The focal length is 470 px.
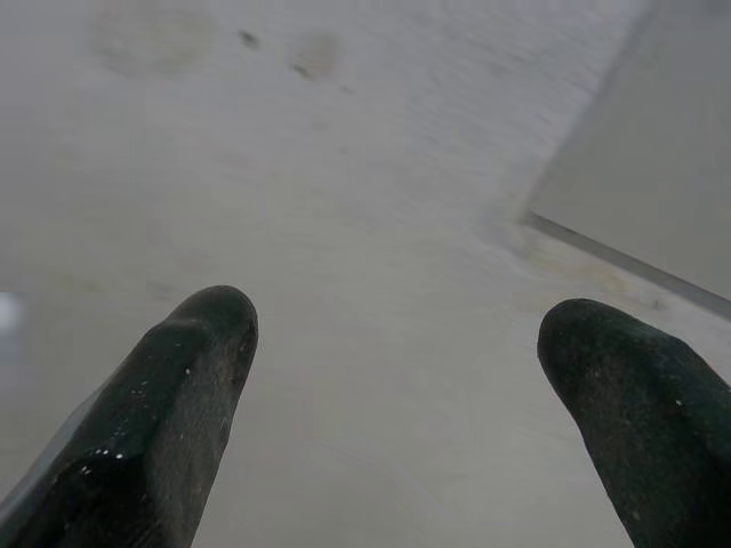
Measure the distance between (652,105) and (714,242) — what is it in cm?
8.1

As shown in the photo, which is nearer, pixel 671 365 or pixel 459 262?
pixel 671 365

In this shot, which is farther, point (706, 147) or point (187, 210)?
point (187, 210)

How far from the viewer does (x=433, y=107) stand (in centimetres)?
25.2

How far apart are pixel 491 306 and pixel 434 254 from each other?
4.9 cm

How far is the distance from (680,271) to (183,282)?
0.318 metres

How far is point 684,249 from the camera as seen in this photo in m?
0.249

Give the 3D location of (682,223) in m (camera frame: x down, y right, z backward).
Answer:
(-0.026, 0.167, -0.245)

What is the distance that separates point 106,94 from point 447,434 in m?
0.324

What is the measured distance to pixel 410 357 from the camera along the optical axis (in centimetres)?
32.2

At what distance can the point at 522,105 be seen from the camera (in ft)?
0.793

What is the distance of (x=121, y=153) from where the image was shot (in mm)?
308

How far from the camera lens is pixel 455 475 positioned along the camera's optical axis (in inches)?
14.07

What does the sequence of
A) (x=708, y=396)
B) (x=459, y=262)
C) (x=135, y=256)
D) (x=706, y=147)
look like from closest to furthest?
(x=708, y=396) < (x=706, y=147) < (x=459, y=262) < (x=135, y=256)

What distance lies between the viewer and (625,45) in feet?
0.722

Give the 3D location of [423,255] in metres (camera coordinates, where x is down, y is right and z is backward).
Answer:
(-0.010, 0.035, -0.289)

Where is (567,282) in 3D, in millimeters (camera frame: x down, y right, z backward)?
(6, 118, -274)

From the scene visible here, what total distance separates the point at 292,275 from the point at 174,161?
0.106m

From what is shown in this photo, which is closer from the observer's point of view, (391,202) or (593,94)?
(593,94)

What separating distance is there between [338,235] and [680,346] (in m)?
0.235

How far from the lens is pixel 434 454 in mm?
354

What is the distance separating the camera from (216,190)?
303 millimetres

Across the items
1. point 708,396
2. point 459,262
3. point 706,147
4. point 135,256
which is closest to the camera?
point 708,396
